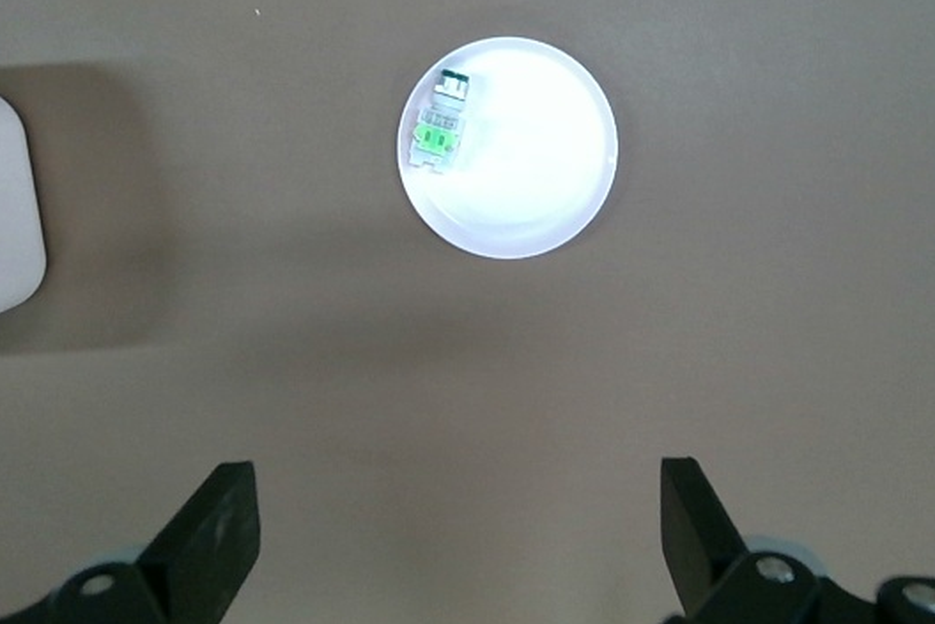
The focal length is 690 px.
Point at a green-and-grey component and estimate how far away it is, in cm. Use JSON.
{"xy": [436, 140], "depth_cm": 56.4}
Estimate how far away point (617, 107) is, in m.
0.583
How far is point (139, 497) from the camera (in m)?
0.651
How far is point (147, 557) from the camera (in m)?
0.116
